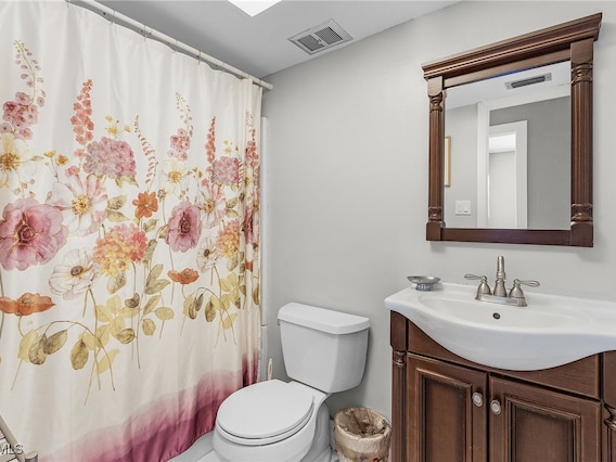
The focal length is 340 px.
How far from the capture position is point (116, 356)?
4.86 feet

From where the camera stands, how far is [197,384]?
1.81 m

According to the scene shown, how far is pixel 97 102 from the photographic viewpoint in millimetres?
1418

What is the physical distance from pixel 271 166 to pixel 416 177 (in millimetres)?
971

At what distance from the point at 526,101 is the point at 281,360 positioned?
73.7 inches

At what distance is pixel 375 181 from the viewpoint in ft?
5.88

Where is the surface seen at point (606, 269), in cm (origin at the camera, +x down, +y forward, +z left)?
(14, 127, -106)

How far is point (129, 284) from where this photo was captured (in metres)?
1.53

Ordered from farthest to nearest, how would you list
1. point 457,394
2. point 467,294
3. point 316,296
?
point 316,296 → point 467,294 → point 457,394

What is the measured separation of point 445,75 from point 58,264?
1.82 meters

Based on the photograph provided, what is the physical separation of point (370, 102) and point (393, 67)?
19 centimetres

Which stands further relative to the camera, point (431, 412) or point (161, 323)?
point (161, 323)

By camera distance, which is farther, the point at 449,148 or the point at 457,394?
the point at 449,148

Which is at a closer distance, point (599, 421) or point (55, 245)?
point (599, 421)

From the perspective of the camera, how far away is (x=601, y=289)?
1274 millimetres

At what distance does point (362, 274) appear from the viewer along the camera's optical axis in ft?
6.04

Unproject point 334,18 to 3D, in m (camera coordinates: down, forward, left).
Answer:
(-1.02, 1.66, -0.12)

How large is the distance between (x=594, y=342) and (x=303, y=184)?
1.50 metres

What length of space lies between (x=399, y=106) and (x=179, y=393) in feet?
5.95

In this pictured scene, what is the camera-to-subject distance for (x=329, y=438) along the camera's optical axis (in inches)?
73.0

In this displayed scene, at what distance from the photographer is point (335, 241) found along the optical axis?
1950 mm

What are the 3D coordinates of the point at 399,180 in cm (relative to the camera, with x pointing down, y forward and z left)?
(-25, 172, -45)

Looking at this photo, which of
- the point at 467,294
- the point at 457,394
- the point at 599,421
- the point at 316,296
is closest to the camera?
the point at 599,421
